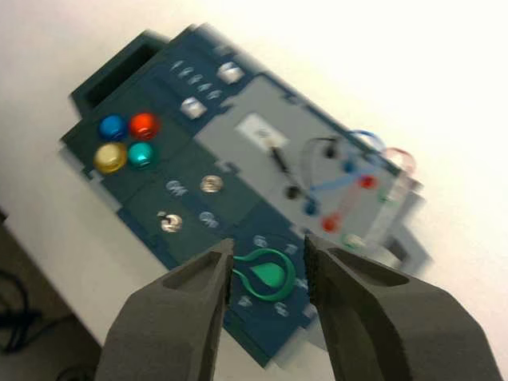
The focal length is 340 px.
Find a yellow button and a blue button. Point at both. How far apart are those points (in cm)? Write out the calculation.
Yellow button: at (112, 152), depth ≈ 34.1 cm
Blue button: at (112, 125), depth ≈ 35.1 cm
Difference across the image ≈ 3.0 cm
Depth difference = 35.1 - 34.1 = 1.0 cm
Straight-line distance = sqrt(difference across the image^2 + depth difference^2) = sqrt(3.0^2 + 1.0^2) = 3.2 cm
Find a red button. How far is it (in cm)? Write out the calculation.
Pixel: (145, 125)
Edge pixels: (129, 126), (159, 126)
Size in pixels = 159 - 129 = 30 px
Actual size ≈ 3.0 cm
Depth = focal length * actual size / size in pixels = 340 * 3.0 / 30 = 34.0 cm
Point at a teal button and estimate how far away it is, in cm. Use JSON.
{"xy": [140, 152], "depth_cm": 33.8}
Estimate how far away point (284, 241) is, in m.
0.308
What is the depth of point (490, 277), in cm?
36.7
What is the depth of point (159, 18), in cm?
51.2
